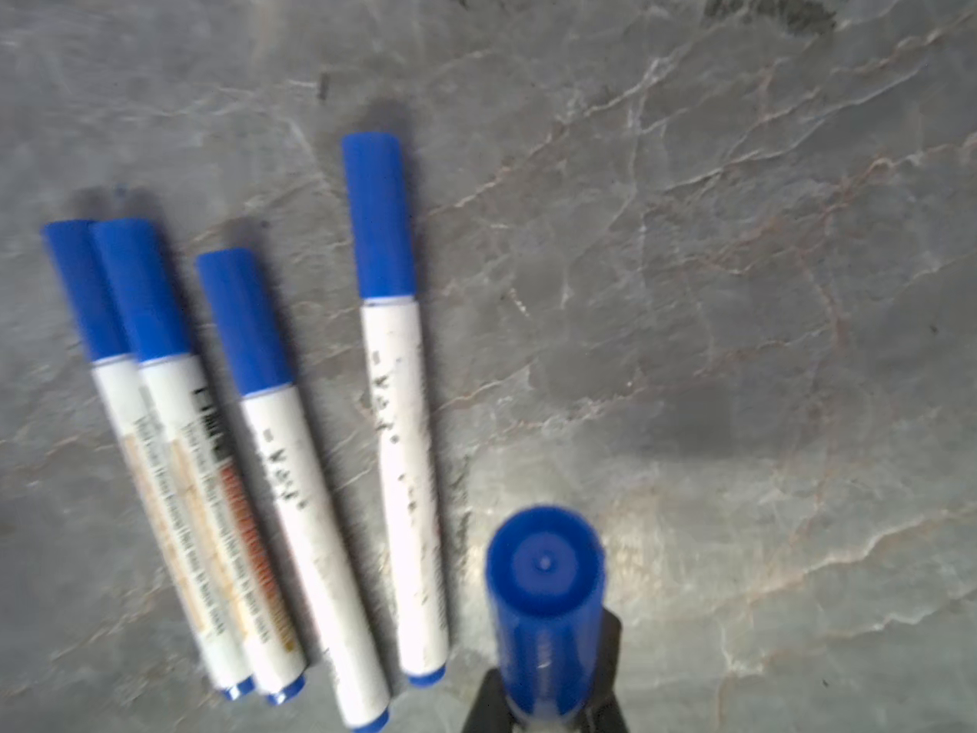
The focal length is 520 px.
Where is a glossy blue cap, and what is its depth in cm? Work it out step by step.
Pixel: (226, 268)
Edges: (218, 328), (271, 311)
Apparent span = √((271 − 218)² + (328 − 311)²) = 56 px
Actual span ≈ 1.3 cm
Distance from the camera = focal length × actual span ÷ apparent span = 520 × 1.3 ÷ 56 = 12.1 cm
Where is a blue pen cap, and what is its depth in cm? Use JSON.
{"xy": [554, 687], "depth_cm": 6.6}
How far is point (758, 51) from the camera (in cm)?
10.8
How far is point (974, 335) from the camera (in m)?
0.12
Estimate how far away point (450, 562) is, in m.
0.15
